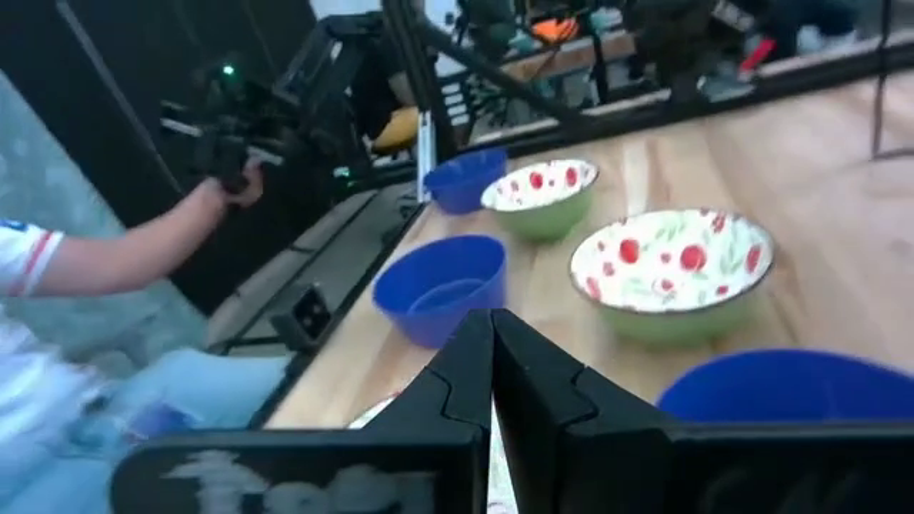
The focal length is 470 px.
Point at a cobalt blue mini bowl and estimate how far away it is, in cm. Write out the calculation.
Location: (452, 186)
Opposite edges: (435, 199), (506, 163)
Apparent size = √((506 - 435)² + (199 - 163)²) = 80 px
True size ≈ 10.4 cm
Depth = focal length · true size / apparent size = 470 · 10.4 / 80 = 61.1 cm
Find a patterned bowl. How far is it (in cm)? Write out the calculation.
Location: (557, 183)
Opposite edges: (481, 200), (590, 200)
Apparent size = 590 - 481 = 109 px
True size ≈ 11.2 cm
Depth = focal length · true size / apparent size = 470 · 11.2 / 109 = 48.3 cm
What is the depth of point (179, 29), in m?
2.27
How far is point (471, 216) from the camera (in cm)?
59.0
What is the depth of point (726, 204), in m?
0.42
